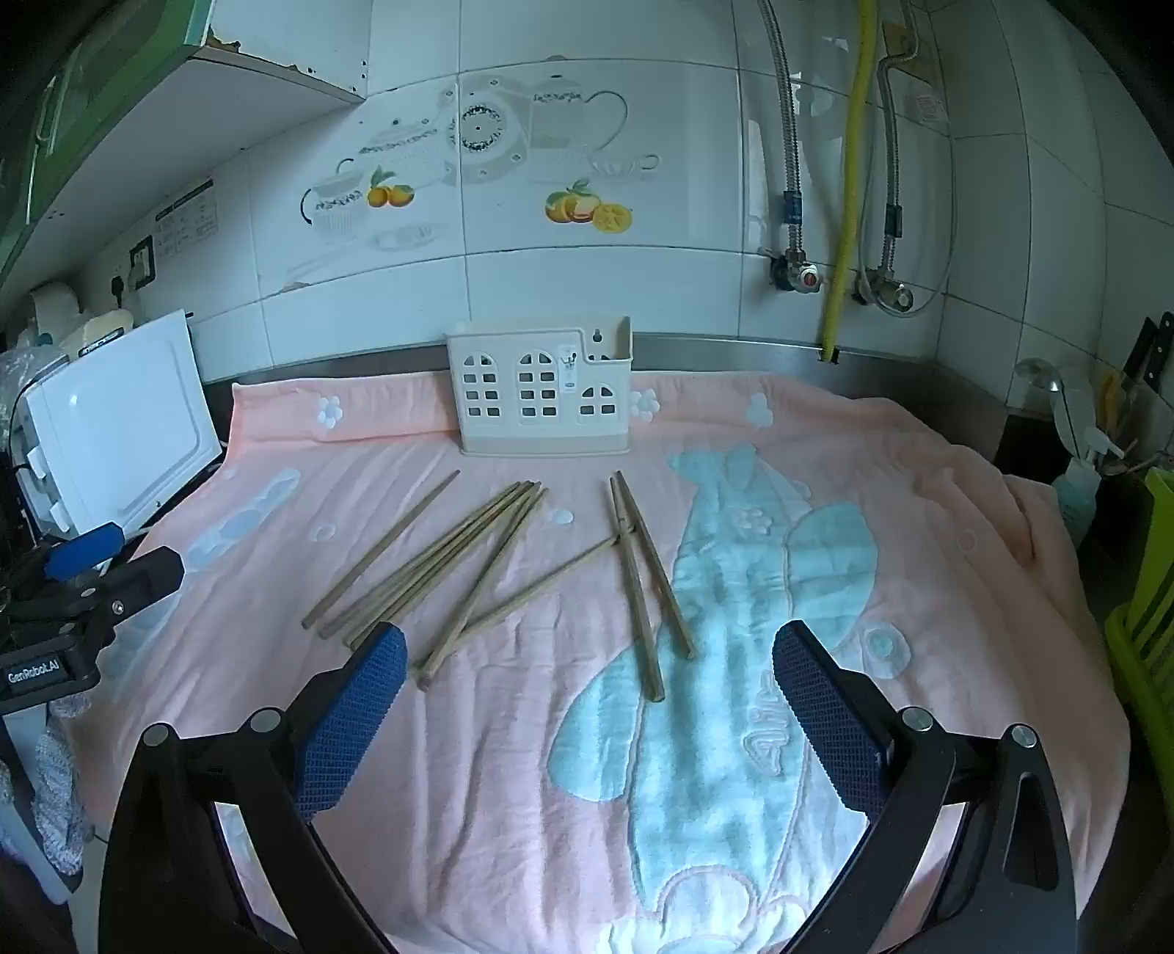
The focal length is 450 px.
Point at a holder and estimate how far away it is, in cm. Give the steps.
Position in the image: (539, 386)
Edges: (455, 392), (628, 385)
Size in pixels = √((628 - 455)² + (392 - 385)²) = 173 px
True size ≈ 18.5 cm
Depth = focal length × true size / size in pixels = 450 × 18.5 / 173 = 48.1 cm
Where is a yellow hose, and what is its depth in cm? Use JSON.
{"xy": [850, 183], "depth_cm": 35.3}
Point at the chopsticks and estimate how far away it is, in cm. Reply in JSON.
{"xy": [447, 557], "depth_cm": 34.8}
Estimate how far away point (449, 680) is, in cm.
25.3
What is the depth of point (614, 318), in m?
0.470
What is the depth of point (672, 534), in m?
0.374
